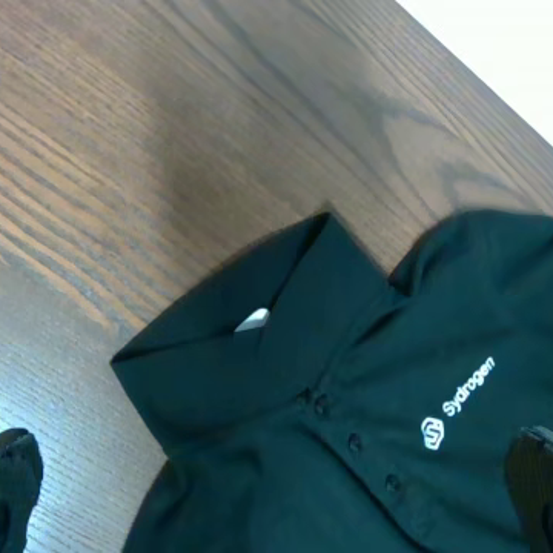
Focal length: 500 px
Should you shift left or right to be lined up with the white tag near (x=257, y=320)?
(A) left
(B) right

(A) left

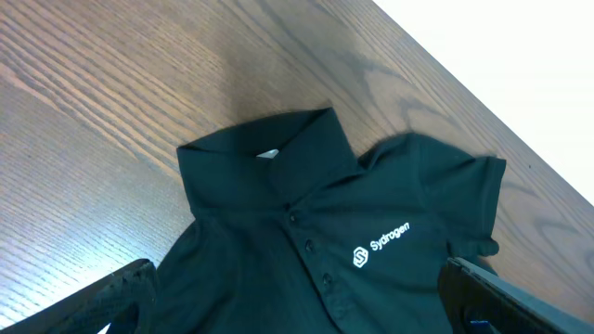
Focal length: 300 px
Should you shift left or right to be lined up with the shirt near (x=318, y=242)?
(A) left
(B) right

(B) right

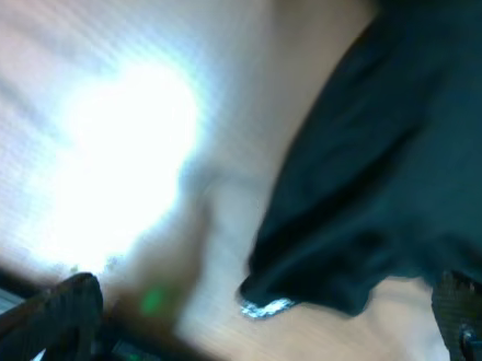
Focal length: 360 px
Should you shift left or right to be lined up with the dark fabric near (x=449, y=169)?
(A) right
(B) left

(A) right

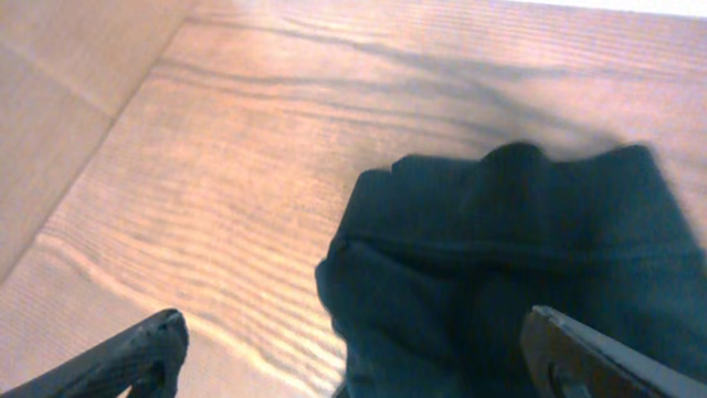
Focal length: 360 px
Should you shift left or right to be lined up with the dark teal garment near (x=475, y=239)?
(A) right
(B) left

(A) right

